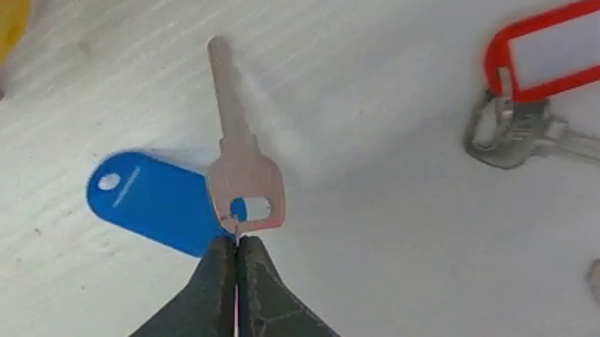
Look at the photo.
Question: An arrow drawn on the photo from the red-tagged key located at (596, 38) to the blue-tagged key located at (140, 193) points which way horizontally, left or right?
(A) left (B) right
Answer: A

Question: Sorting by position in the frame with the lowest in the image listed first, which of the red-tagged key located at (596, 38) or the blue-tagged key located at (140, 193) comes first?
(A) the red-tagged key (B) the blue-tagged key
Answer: B

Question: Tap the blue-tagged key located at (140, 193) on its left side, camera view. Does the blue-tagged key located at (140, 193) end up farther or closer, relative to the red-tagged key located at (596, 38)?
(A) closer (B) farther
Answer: A

